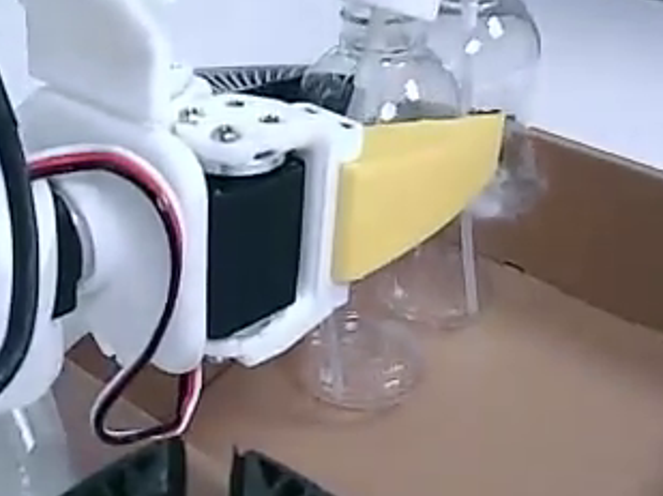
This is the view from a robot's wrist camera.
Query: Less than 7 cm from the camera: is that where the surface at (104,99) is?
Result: No
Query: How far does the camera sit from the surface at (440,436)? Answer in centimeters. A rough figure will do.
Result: 29 cm
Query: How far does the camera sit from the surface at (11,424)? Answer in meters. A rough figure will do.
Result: 0.30 m
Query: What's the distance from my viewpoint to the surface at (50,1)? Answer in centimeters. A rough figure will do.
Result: 16 cm
